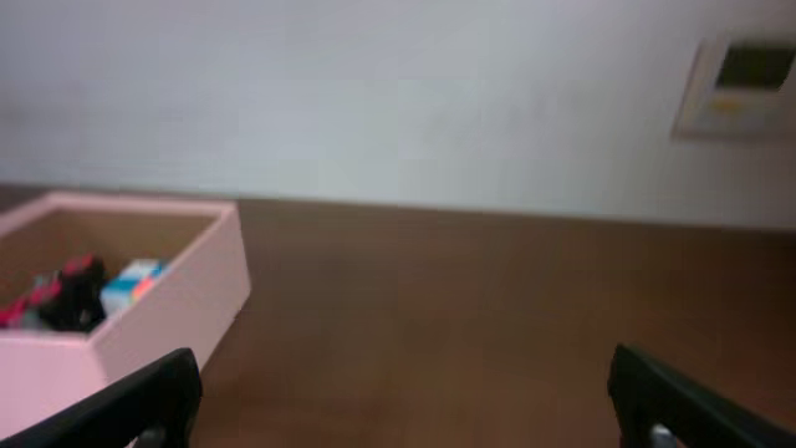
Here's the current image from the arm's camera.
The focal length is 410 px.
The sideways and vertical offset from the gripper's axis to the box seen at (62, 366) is 0.184 m left and 0.093 m down.
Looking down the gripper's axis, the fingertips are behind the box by 0.095 m.
